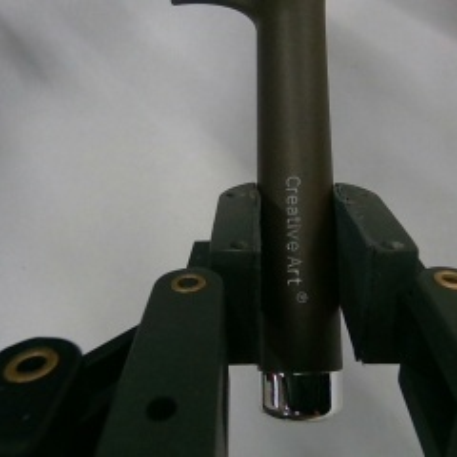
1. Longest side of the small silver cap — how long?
1.4 cm
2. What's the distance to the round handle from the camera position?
8.3 cm
